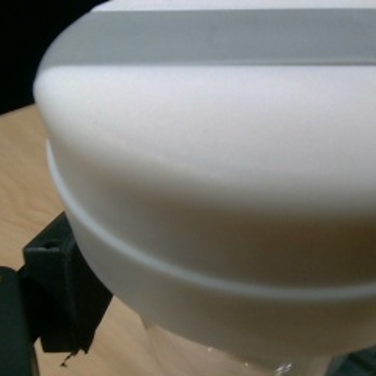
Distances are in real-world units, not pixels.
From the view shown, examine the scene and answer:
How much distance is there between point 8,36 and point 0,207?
1.287 feet

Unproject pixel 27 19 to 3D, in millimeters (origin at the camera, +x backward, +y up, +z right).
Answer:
(-619, 295, -279)

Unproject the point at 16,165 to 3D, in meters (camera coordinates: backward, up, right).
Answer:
(-0.405, 0.026, -0.194)

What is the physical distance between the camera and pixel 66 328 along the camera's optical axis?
2.89 inches

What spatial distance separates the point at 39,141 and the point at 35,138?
1.2 centimetres

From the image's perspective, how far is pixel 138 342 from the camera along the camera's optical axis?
23.5 centimetres

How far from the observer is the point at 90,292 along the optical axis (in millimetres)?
78

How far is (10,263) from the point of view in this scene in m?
0.30

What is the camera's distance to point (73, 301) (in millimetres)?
72

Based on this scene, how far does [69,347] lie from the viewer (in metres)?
0.07

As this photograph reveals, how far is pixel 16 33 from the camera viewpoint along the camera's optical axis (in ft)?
2.01

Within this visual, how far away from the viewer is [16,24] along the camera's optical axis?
23.96 inches
